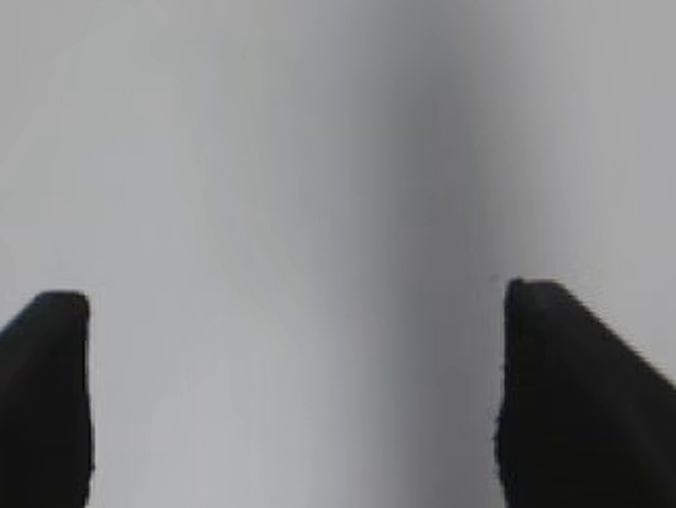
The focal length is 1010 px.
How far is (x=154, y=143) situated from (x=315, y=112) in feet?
0.230

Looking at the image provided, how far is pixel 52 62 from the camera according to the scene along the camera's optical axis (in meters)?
0.428

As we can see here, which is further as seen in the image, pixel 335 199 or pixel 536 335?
pixel 335 199

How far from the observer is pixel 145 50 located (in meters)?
0.429

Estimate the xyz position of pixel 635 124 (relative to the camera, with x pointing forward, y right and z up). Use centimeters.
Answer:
(43.1, 12.6, 5.5)

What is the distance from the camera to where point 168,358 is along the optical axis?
0.425 metres

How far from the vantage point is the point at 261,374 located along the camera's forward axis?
0.426 metres

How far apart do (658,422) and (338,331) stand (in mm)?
338

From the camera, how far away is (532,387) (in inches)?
4.26

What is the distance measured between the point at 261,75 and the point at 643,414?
0.355m

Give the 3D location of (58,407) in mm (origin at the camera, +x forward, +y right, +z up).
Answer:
(106, -29, -16)

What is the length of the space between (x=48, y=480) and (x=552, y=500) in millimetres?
50

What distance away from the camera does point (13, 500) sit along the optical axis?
9.3cm

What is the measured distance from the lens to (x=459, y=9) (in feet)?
1.417

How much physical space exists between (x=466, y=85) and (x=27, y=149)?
0.189 meters

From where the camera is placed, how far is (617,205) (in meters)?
0.430

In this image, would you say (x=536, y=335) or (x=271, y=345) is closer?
(x=536, y=335)

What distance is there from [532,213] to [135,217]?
6.59 inches

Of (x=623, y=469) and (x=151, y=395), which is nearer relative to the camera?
(x=623, y=469)

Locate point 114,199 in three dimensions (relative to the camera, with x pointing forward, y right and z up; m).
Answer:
(0.427, -0.095, 0.023)

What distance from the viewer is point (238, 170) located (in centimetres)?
42.8
